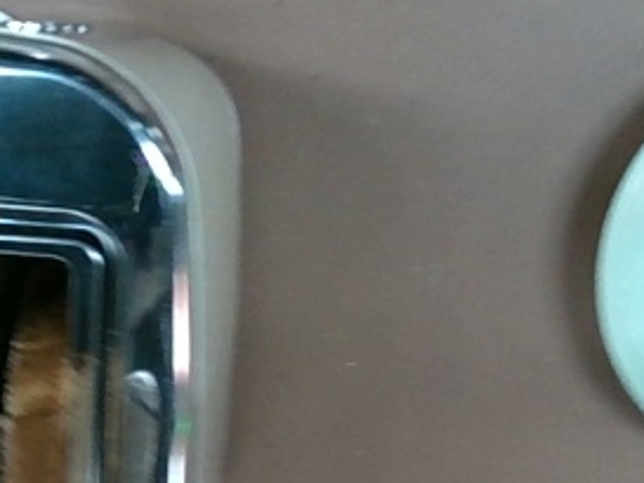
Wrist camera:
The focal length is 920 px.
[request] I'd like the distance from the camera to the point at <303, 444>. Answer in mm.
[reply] About 438 mm
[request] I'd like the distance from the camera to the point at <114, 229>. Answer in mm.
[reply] About 228 mm
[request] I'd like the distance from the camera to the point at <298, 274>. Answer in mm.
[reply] About 420 mm
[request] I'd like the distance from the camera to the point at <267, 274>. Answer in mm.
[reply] About 419 mm
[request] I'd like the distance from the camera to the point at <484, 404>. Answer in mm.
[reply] About 437 mm
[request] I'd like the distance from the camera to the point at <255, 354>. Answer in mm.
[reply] About 427 mm
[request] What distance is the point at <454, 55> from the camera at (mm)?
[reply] About 401 mm
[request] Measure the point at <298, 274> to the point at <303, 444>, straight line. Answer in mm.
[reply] About 84 mm
